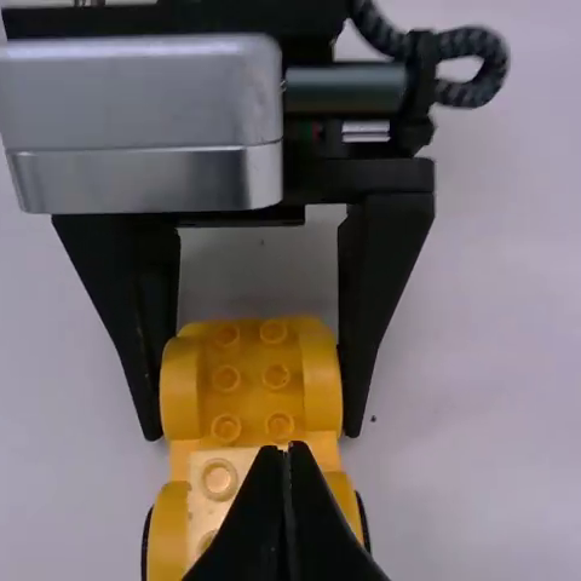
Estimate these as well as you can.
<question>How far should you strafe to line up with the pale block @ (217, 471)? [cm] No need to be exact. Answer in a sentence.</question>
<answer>The lateral offset of the pale block @ (217, 471) from the gripper fingertips is 2 centimetres to the left.</answer>
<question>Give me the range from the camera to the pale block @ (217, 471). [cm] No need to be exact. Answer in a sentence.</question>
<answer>Seen from the camera, the pale block @ (217, 471) lies at a depth of 14 centimetres.</answer>
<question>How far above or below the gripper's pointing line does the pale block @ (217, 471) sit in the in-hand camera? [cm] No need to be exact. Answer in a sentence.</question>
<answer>Seen from the wrist camera, the pale block @ (217, 471) sits off the gripper axis vertically, at 3 centimetres down.</answer>
